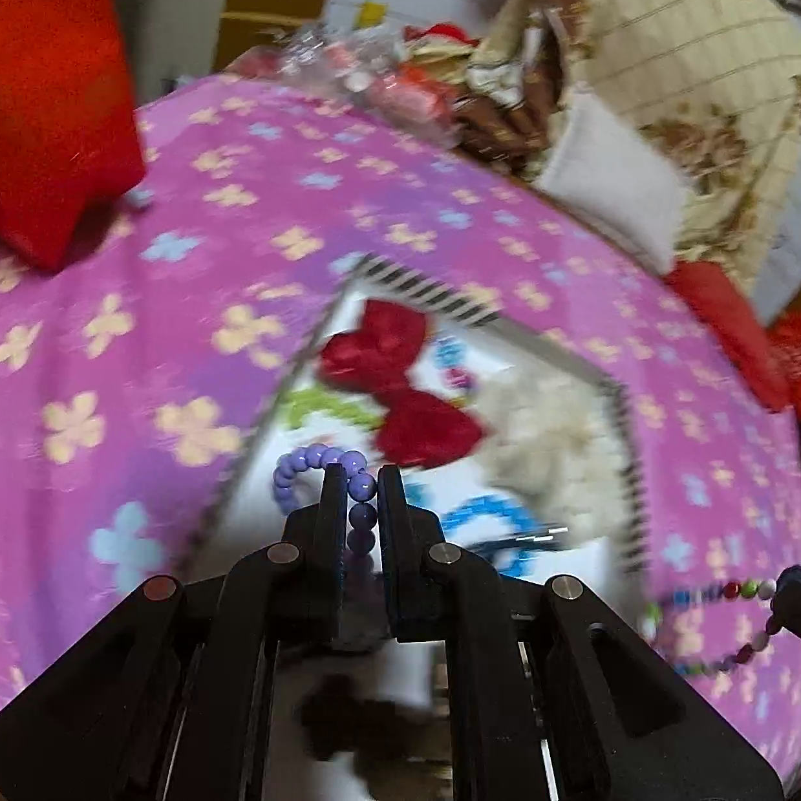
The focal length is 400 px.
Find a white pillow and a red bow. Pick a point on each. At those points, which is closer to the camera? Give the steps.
White pillow: pixel (602, 169), depth: about 68.1 cm
Red bow: pixel (427, 431), depth: about 20.6 cm
Depths: 20.6 < 68.1
Closer to the camera: red bow
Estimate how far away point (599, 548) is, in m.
0.20
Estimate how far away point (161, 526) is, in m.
0.15
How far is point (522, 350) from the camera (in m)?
0.27
